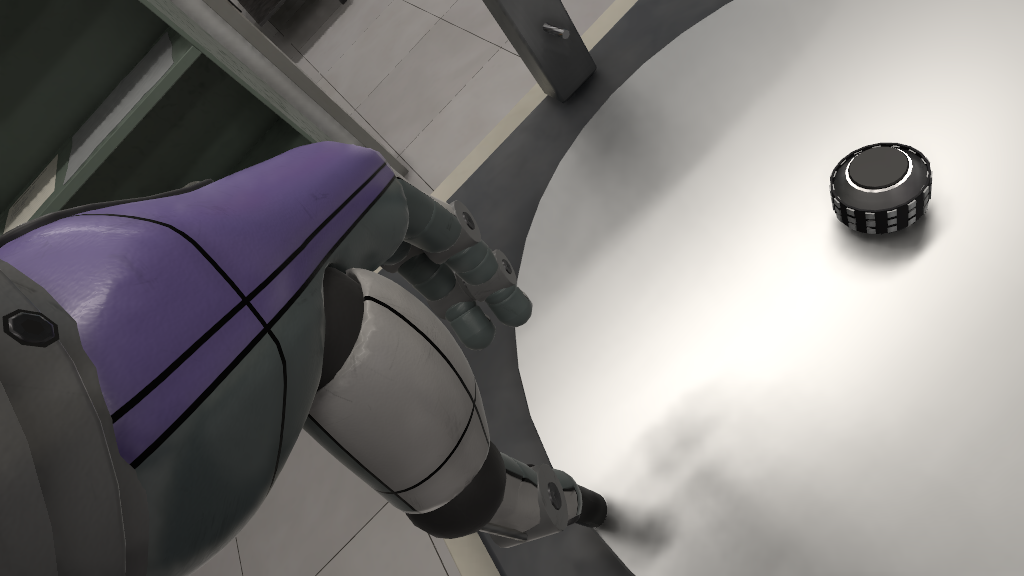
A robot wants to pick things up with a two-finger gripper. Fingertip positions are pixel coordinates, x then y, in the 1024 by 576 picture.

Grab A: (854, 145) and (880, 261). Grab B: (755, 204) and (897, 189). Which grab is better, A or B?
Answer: A

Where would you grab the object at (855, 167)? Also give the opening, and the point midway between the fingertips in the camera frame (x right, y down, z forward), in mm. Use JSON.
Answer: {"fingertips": [[805, 206], [962, 188]], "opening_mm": 59, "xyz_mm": [168, -41, 251]}

